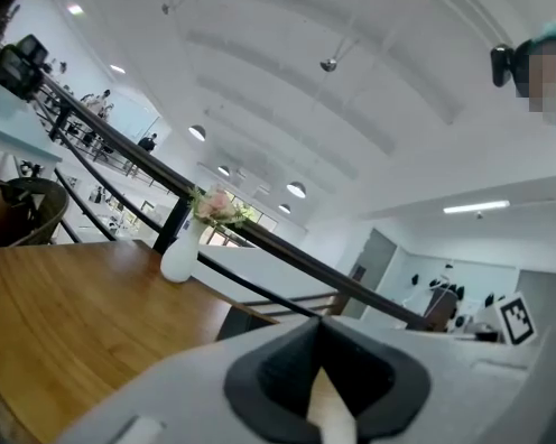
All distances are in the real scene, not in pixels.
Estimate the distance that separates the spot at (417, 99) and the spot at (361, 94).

I'd say 105.2 cm.

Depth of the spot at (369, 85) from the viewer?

229.5 cm or so.

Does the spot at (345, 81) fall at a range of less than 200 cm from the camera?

no

